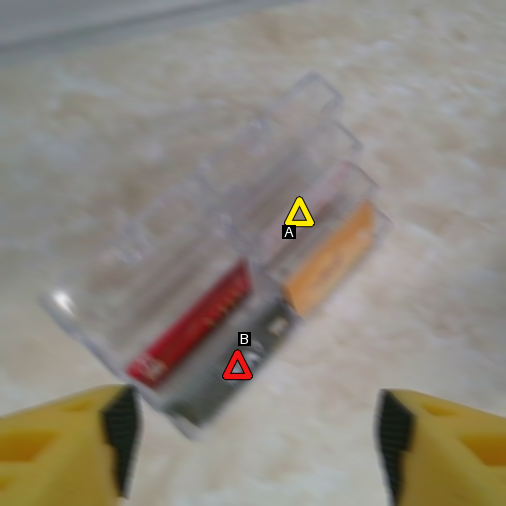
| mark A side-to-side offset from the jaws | 25 millimeters right. |
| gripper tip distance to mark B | 155 millimeters. |
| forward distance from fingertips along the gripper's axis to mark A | 171 millimeters. |
